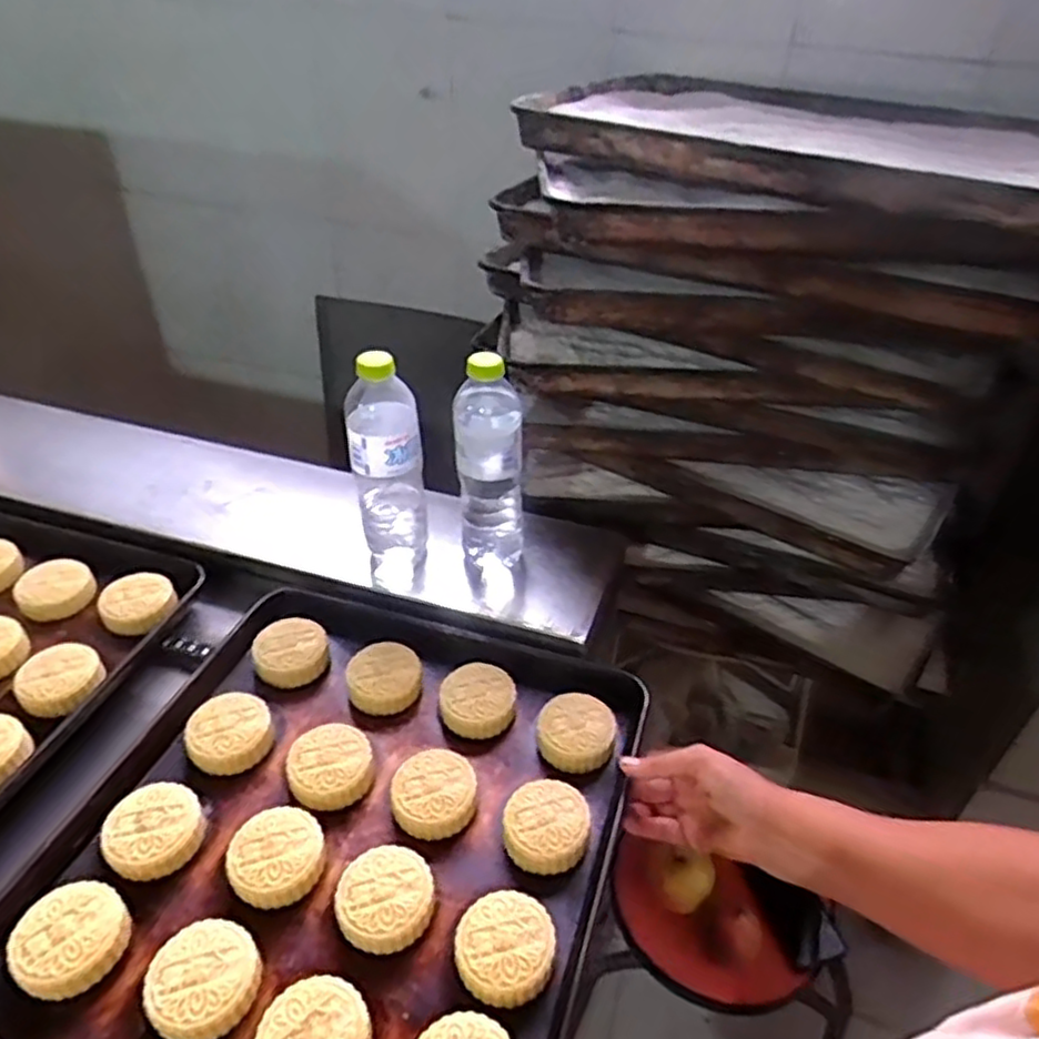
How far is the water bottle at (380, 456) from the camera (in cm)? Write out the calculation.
Endpoints: (374, 349), (404, 593)
Actual span: about 23.7 cm
Apparent span = sqrt((404 - 374)^2 + (593 - 349)^2) = 246 px
Focal length: about 770 px
Distance from the camera = focal length * actual span / apparent span = 770 * 23.7 / 246 = 74.2 cm
